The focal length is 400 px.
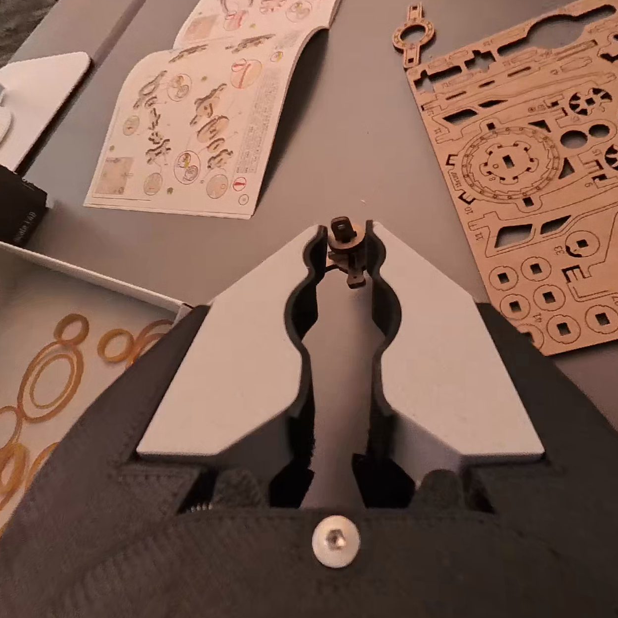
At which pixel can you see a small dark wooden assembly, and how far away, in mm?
(347, 253), 146 mm

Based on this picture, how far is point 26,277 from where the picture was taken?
0.897ft

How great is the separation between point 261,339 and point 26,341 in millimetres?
220

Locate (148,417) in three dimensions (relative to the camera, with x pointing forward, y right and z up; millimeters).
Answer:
(76, -27, -18)

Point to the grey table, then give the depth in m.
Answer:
[336, 116], 0.216 m

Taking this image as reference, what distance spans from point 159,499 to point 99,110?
356mm

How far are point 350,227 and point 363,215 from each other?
4.9 centimetres

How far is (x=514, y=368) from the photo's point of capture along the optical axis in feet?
0.251

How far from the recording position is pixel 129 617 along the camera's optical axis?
51 millimetres

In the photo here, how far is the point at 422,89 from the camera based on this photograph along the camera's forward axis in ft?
0.633

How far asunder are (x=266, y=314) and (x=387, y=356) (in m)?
0.030

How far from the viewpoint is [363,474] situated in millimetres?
148

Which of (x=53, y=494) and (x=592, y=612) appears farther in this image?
(x=53, y=494)

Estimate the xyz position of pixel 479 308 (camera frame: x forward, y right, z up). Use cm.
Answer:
(9.1, 4.1, 0.1)

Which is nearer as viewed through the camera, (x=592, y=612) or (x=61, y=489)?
(x=592, y=612)

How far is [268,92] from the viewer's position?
22.5 centimetres

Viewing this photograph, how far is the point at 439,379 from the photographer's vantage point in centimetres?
7.6

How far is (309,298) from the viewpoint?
0.105m
